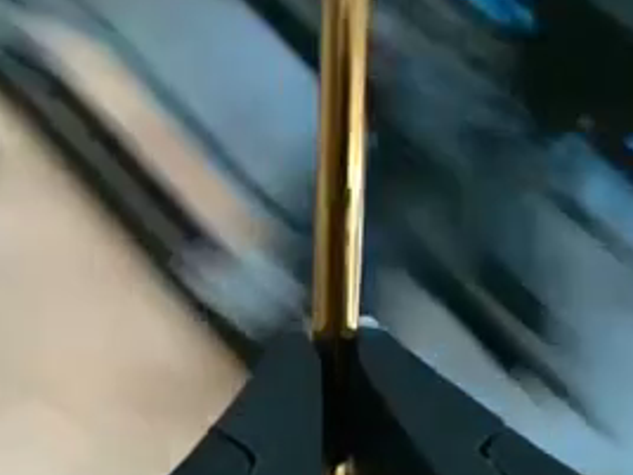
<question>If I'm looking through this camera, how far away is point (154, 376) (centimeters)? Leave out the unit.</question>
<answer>57.9</answer>
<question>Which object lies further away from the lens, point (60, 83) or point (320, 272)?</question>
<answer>point (60, 83)</answer>
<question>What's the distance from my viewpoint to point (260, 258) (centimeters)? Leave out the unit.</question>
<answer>74.8</answer>
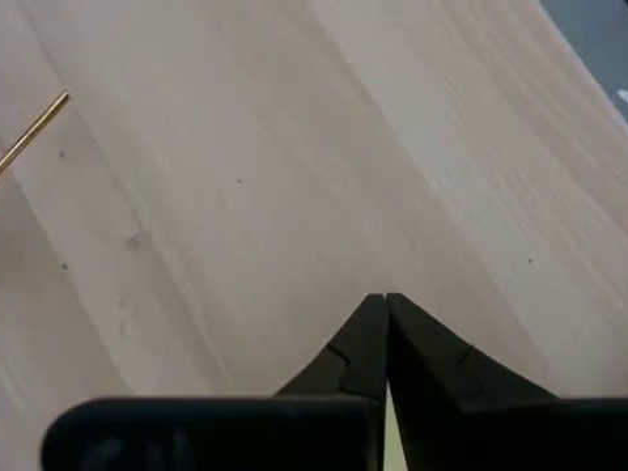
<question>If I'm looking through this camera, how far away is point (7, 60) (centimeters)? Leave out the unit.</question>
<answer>35.0</answer>
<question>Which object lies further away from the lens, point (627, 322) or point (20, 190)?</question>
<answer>point (20, 190)</answer>
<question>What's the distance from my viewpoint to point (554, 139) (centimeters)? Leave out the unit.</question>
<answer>17.3</answer>
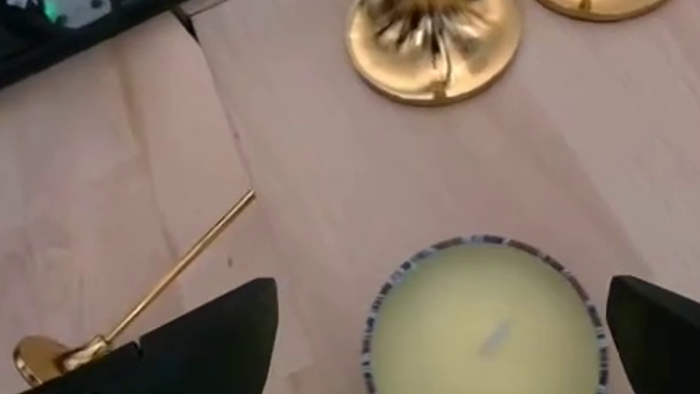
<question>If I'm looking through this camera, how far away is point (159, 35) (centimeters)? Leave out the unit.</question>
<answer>43.4</answer>
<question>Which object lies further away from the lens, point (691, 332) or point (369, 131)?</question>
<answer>point (369, 131)</answer>
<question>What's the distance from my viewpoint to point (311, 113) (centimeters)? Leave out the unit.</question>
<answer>19.8</answer>
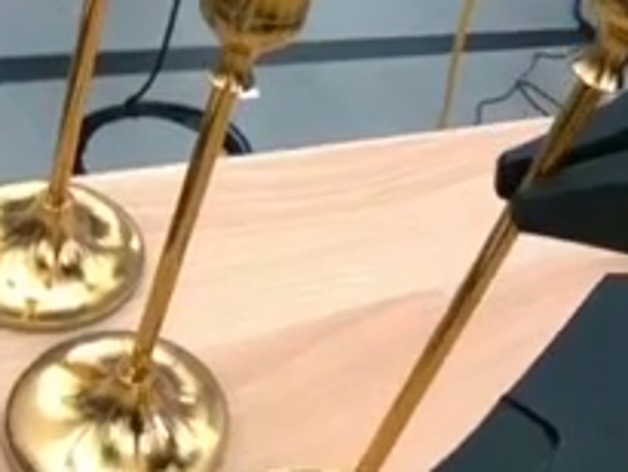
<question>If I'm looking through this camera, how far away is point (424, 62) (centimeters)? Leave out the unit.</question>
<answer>235.5</answer>
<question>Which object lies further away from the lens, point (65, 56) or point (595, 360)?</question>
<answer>point (65, 56)</answer>
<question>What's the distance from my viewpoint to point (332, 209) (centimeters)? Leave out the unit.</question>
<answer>44.3</answer>
